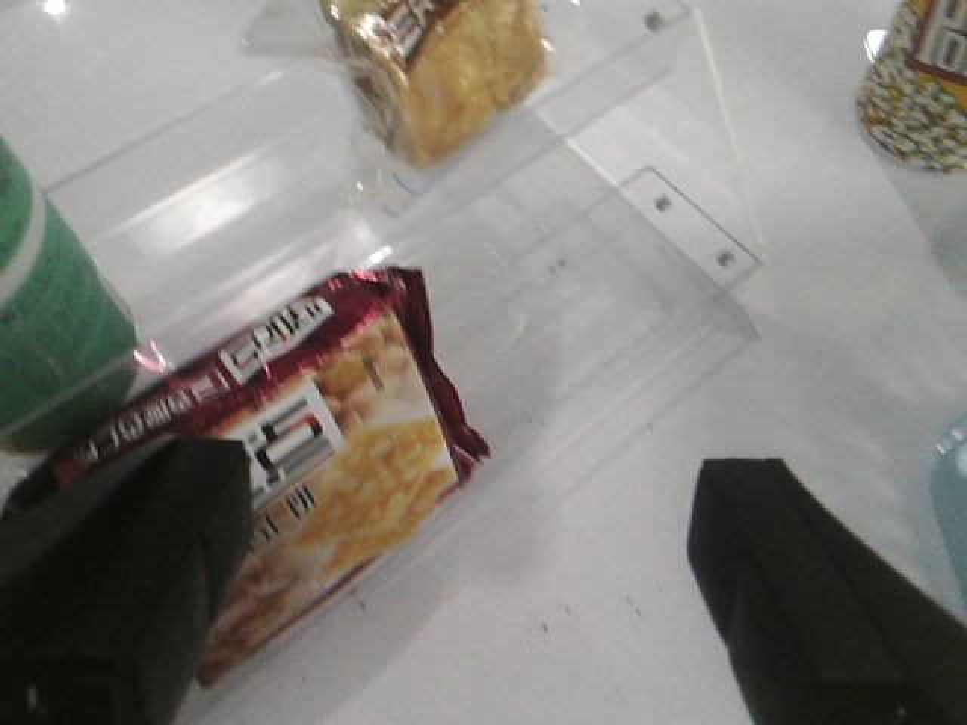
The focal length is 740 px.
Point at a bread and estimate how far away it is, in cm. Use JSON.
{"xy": [434, 67], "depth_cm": 26.1}
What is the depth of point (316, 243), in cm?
40.8
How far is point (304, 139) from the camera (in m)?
0.445
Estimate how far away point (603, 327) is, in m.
0.389
